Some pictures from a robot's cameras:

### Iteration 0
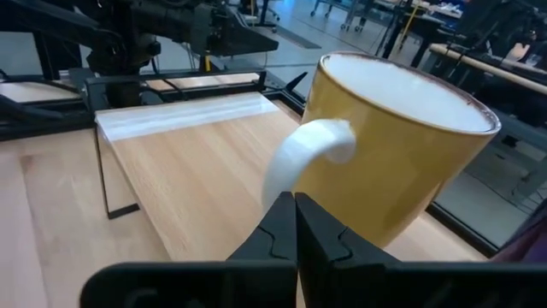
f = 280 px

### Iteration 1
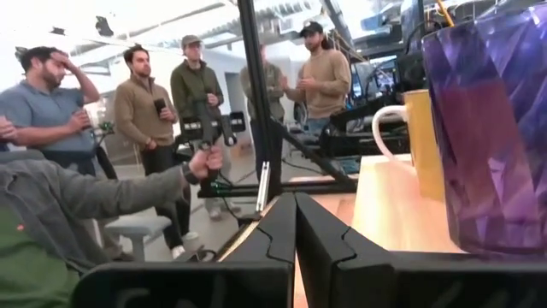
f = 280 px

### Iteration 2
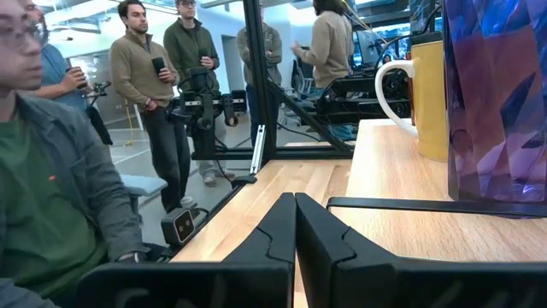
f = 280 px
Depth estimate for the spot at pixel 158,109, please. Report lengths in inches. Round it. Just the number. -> 80
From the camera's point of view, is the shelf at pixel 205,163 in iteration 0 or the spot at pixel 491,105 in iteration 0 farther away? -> spot at pixel 491,105 in iteration 0
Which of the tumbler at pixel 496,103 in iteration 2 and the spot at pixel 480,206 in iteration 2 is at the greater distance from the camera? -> spot at pixel 480,206 in iteration 2
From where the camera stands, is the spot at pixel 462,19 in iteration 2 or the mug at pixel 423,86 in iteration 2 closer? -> spot at pixel 462,19 in iteration 2
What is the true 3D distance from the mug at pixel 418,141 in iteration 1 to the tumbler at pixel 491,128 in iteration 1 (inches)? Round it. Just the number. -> 5
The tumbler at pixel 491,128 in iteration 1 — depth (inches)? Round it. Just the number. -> 7
